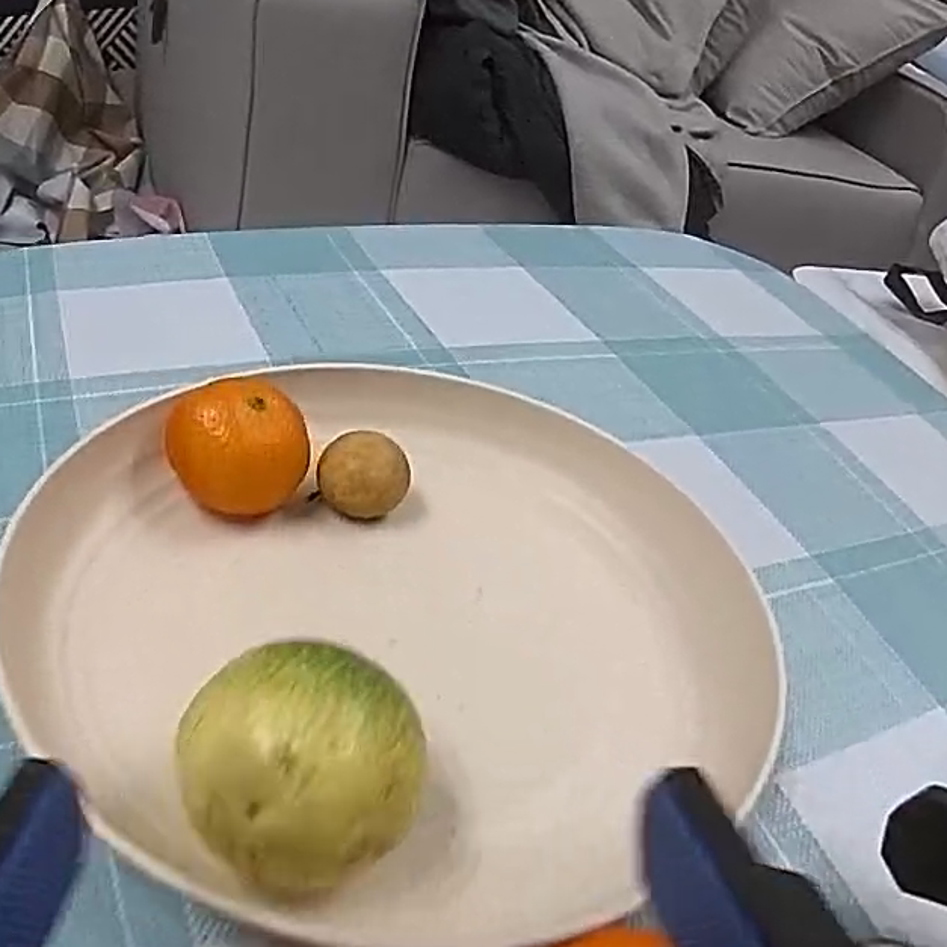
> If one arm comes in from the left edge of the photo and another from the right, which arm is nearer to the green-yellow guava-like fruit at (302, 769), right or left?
left
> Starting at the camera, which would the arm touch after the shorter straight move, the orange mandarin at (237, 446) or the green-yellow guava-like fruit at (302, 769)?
the green-yellow guava-like fruit
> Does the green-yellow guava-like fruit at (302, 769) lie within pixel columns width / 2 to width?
no
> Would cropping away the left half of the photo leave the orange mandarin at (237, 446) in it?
no
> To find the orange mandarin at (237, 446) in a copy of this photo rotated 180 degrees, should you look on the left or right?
right
